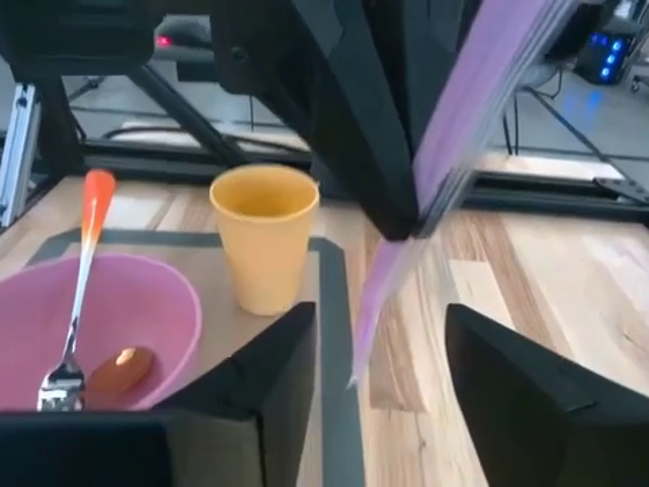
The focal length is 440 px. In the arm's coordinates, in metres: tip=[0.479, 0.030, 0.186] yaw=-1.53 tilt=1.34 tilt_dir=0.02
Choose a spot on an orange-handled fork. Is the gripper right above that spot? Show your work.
Orange-handled fork: at (85, 277)
Going straight down, the gripper lands: below the picture
Offset right in the picture ≈ -0.173 m
Offset up in the picture ≈ 0.152 m
Picture right, in the arm's axes = (cos(yaw), sin(yaw)) = (cos(-1.53), sin(-1.53)) = (0.041, -0.999)
Picture up, in the arm's axes = (-sin(yaw), cos(yaw)) = (0.999, 0.041)
Move = offset right · picture right + offset up · picture up = -0.173 · (0.041, -0.999) + 0.152 · (0.999, 0.041) = (0.145, 0.179) m
Target = tip + move = (0.479, 0.030) + (0.145, 0.179) = (0.624, 0.209) m
Length of the move = √(0.145² + 0.179²) = 0.230 m
Lined up (within 0.02 m)? 0.230 ≥ 0.02, so no
